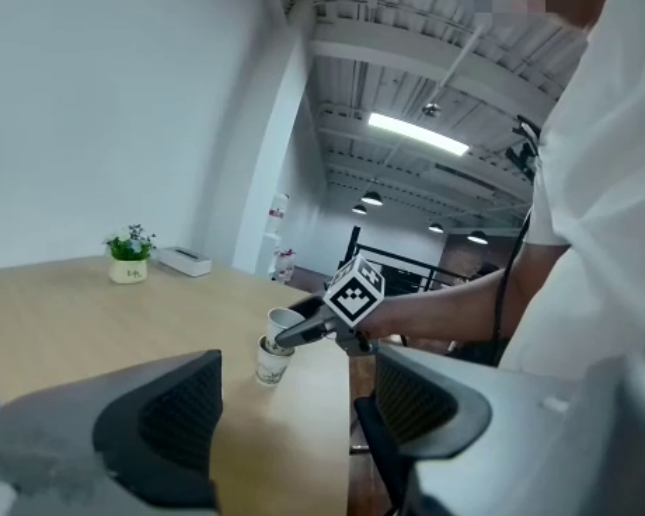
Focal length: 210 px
- what is distance of the point at (390, 83) to the camera
I need it in metres. Number only.
= 2.007
- Which is closer: the point at (147, 375), the point at (241, 55)?
= point at (147, 375)
- Quick check: how far is the point at (239, 161) from the point at (167, 264), in metres? Number only.
= 0.822
- From the camera's viewpoint, is the point at (197, 197) closer in than the point at (170, 251)? Write 1 for yes and 0 for no.
= 0
- Check whether the distance from the camera to the point at (167, 264) exceeds 1 m. Write 1 for yes and 0 for no.
= 0
- Checking: how far is the point at (239, 161) from my camera right now, in metres? Number only.
= 1.219
- Could you work out the distance between the point at (390, 83) and the point at (147, 375), in metres? Number only.
= 2.989
- Kindly provide the distance between the point at (241, 55) and the point at (197, 197). I need it in metres. Number only.
= 0.977
